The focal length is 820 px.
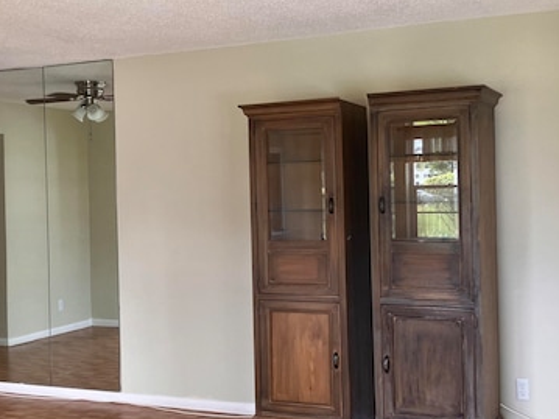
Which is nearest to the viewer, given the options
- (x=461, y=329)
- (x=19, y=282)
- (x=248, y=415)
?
(x=461, y=329)

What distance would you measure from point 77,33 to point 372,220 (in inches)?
80.0

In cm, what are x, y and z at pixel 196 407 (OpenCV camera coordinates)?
(-55, 131, 539)

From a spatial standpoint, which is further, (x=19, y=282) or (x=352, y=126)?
(x=19, y=282)

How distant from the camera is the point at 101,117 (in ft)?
18.9

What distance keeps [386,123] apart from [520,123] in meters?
0.81

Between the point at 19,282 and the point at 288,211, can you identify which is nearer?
the point at 288,211

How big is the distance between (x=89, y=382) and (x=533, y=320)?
3089 millimetres

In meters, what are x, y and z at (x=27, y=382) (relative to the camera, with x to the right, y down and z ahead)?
(-1.86, 1.28, 6.01)

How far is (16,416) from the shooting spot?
17.5 feet

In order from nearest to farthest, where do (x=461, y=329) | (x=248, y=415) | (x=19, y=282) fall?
(x=461, y=329) → (x=248, y=415) → (x=19, y=282)

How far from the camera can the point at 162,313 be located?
217 inches

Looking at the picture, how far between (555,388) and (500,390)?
0.29 m

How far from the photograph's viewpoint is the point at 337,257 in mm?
4453

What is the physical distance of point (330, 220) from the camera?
445cm

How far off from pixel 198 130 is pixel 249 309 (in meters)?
1.21

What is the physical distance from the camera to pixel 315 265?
4.51 meters

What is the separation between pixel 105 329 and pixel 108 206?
2.87 ft

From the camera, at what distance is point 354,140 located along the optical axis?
4.61 m

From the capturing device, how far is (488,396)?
426 centimetres

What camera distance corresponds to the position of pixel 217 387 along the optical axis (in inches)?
211

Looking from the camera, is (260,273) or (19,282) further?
(19,282)

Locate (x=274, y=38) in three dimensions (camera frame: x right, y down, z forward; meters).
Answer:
(-0.03, -1.05, 5.02)
